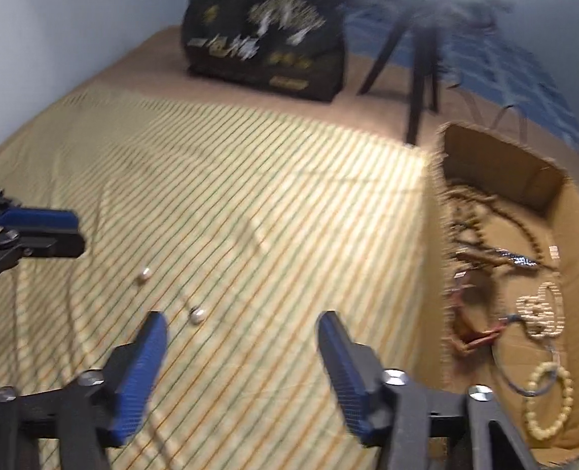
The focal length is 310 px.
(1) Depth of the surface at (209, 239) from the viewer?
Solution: Depth: 23.9 centimeters.
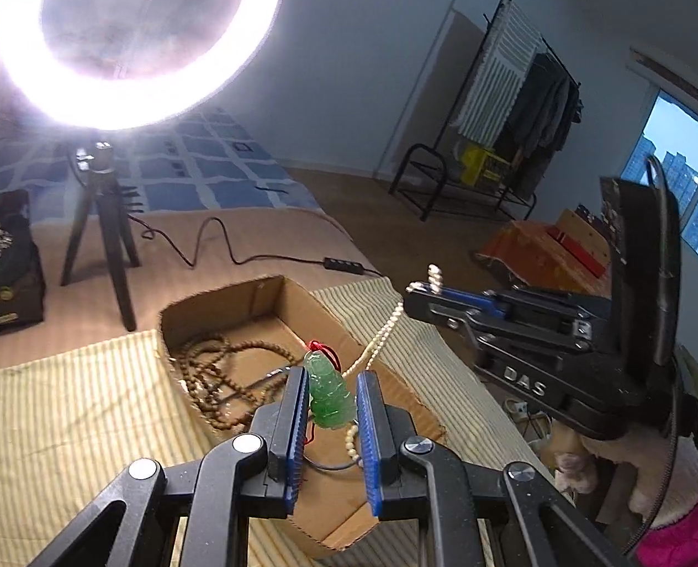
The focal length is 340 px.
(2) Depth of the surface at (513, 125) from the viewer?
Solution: Depth: 193.2 centimeters.
